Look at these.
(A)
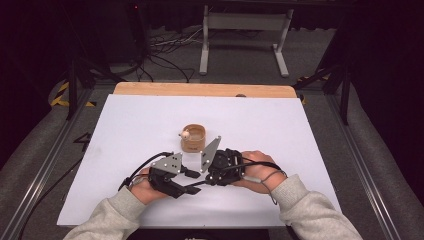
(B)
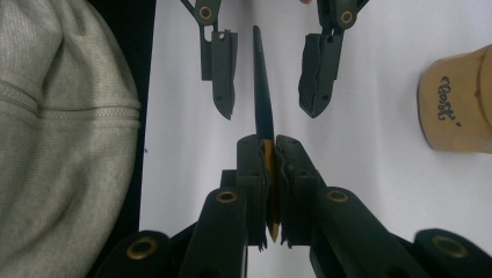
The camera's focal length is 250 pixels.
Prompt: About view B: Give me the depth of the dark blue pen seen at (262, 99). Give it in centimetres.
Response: 13 cm.

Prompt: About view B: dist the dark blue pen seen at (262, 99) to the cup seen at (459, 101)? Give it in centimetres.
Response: 14 cm.

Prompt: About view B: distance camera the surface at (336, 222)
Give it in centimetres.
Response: 6 cm.

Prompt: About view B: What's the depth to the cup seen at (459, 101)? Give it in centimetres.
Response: 17 cm.

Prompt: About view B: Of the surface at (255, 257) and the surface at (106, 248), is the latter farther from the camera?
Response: Yes.

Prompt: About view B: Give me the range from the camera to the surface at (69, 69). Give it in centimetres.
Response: 23 cm.

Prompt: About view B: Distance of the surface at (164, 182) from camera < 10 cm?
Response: No.

